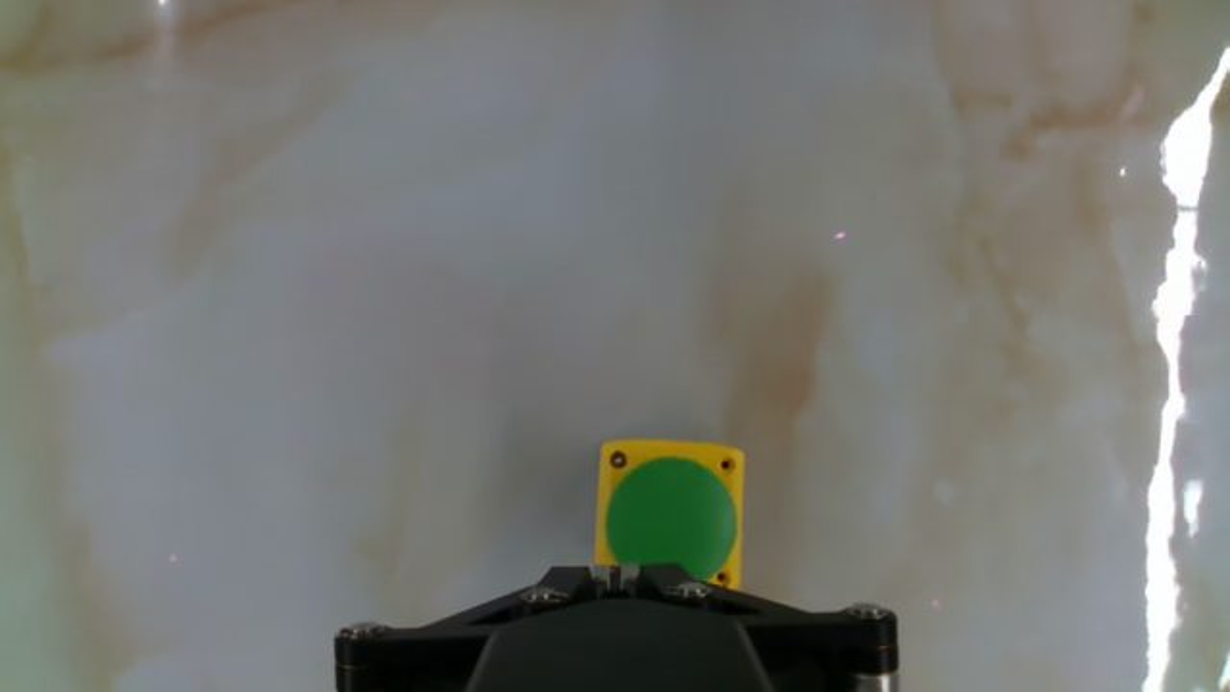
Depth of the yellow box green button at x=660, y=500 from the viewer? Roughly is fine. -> 396 millimetres
